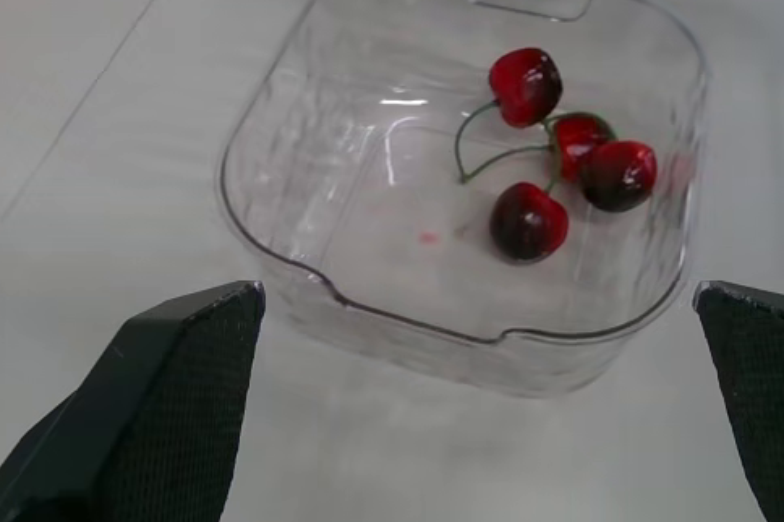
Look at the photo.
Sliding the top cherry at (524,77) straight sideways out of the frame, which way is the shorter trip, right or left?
Right
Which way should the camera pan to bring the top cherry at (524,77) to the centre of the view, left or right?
Right
